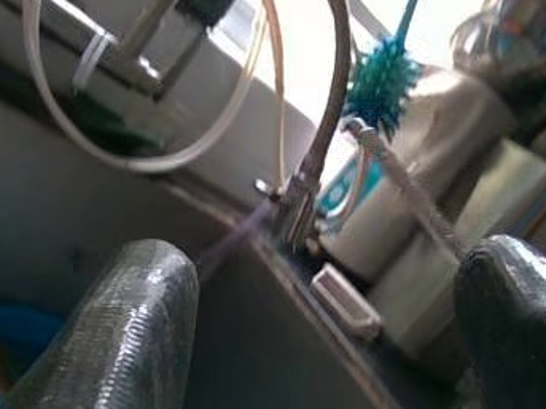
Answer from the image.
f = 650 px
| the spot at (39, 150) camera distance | 54 centimeters. |
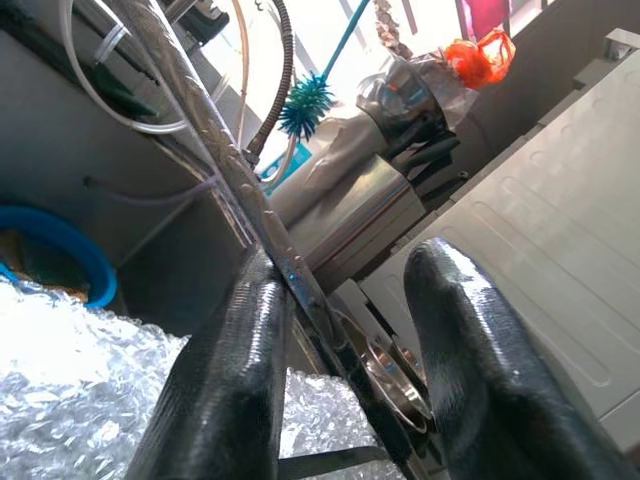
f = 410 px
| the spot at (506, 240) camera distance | 82 centimeters. |
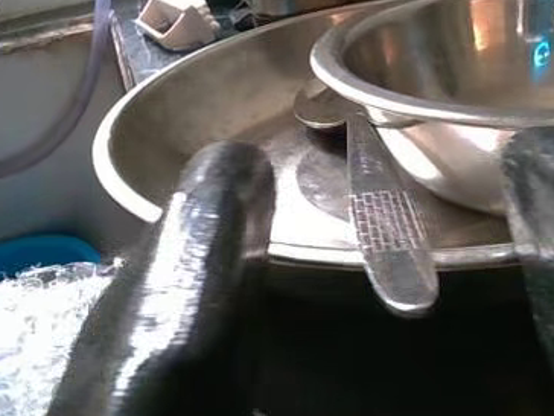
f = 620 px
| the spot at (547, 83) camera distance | 18 centimeters. |
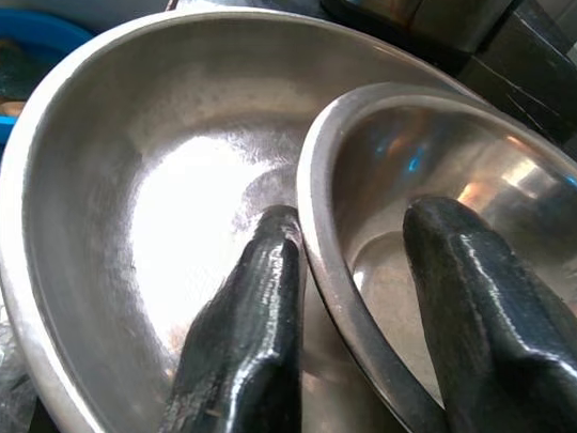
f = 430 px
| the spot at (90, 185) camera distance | 11 centimeters. |
